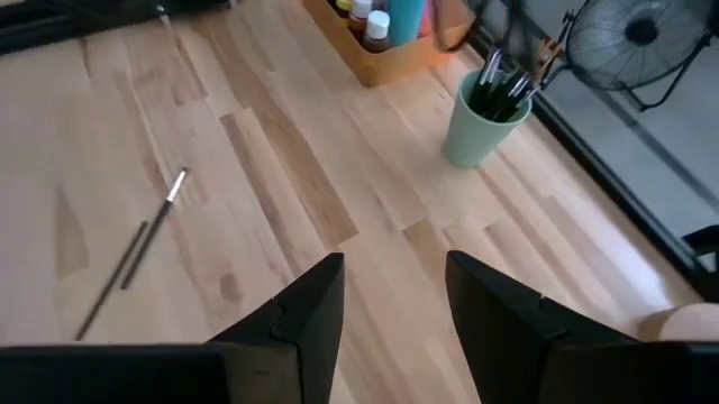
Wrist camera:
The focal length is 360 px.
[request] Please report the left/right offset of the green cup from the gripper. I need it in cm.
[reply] 11.3 centimetres to the right
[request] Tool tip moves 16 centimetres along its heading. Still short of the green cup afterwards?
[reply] yes
